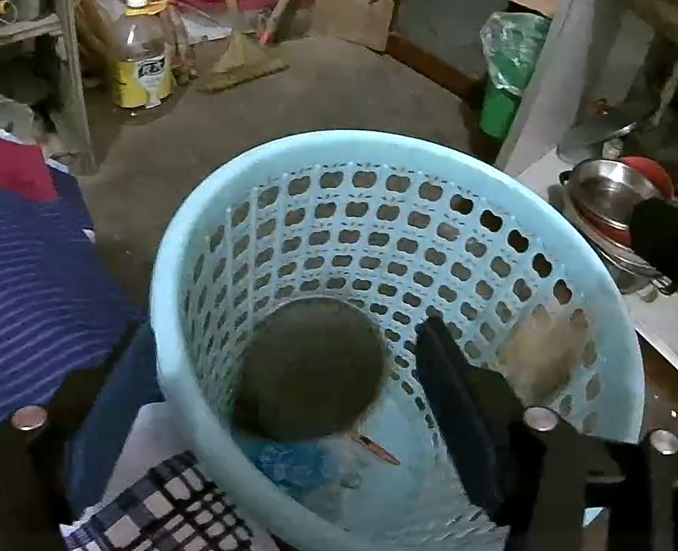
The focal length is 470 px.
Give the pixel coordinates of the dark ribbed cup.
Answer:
(310, 371)

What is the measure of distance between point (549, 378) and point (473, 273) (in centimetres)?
9.6

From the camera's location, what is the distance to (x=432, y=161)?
293 mm

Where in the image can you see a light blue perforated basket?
(359, 175)

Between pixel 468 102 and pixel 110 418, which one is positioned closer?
pixel 110 418

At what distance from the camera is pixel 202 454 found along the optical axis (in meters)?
0.136

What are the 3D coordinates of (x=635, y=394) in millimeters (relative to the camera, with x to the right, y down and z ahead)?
(144, 62, 188)

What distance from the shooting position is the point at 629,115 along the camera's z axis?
0.921 m

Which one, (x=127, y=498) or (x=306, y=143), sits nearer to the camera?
(x=127, y=498)

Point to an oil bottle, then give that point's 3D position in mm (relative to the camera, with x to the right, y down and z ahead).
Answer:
(144, 62), at (-454, -498, 949)

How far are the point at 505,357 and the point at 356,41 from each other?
1.594 meters

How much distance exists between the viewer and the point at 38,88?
0.841 m

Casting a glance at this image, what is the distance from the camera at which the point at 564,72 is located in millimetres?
776

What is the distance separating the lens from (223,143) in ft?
3.543

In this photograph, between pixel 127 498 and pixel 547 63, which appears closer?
pixel 127 498

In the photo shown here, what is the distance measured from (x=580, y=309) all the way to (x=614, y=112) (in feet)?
3.254

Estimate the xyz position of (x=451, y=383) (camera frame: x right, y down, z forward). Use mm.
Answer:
(24, 23, 96)

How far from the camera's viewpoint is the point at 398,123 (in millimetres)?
1298

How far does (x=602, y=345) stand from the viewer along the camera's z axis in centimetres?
22.8

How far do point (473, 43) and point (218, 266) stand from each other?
1.422m
